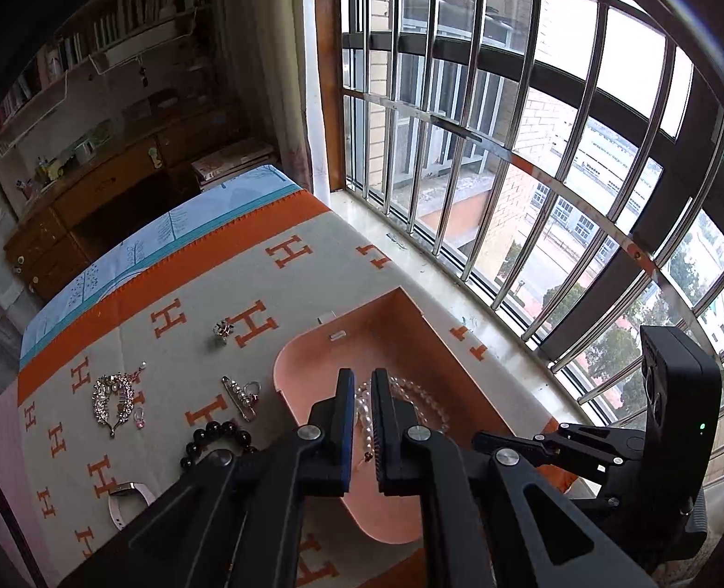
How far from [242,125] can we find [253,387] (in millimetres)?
1053

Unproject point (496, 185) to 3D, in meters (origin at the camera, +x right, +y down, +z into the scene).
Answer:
(0.282, -0.230, 0.522)

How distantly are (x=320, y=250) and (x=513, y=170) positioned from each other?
0.414 metres

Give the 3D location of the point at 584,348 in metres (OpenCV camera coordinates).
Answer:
(0.506, 0.117, 0.494)

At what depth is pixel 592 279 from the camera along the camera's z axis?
43.4 centimetres

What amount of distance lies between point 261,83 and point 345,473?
40.15 inches

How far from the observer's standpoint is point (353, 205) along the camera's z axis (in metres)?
0.998

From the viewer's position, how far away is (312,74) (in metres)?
0.530

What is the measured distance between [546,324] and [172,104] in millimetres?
1676

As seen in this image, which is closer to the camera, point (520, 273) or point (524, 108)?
point (524, 108)

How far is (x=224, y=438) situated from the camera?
209 millimetres

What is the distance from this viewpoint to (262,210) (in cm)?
40.2

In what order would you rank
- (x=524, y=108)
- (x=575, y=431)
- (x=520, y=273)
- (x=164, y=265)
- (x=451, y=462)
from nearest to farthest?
(x=451, y=462) → (x=575, y=431) → (x=164, y=265) → (x=524, y=108) → (x=520, y=273)

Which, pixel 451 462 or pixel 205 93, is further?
pixel 205 93

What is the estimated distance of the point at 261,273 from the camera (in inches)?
12.82

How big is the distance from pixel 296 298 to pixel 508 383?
23.7cm

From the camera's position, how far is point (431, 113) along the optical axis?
553 mm

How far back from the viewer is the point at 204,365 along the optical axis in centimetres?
25.2

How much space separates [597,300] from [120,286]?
2.808 ft

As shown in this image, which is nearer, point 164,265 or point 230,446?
point 230,446

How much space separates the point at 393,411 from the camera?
0.085m

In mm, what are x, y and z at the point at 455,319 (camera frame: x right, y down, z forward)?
(98, 27, 287)

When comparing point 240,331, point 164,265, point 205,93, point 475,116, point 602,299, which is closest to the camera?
point 240,331
